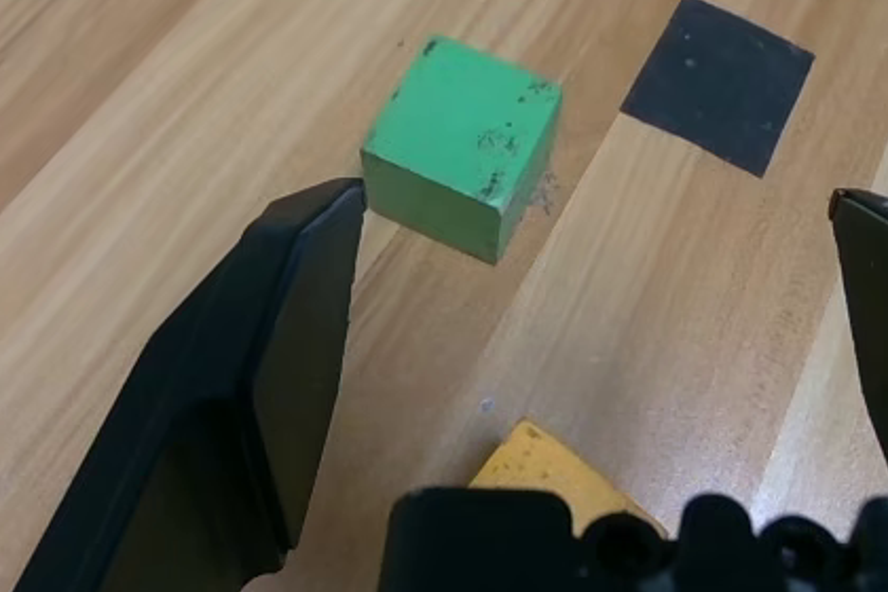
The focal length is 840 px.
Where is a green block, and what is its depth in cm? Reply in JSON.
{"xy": [464, 142], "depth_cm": 20.6}
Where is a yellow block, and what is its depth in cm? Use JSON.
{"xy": [546, 466], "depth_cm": 17.2}
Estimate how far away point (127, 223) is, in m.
0.23
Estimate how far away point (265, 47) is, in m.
0.26
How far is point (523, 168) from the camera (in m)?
0.20
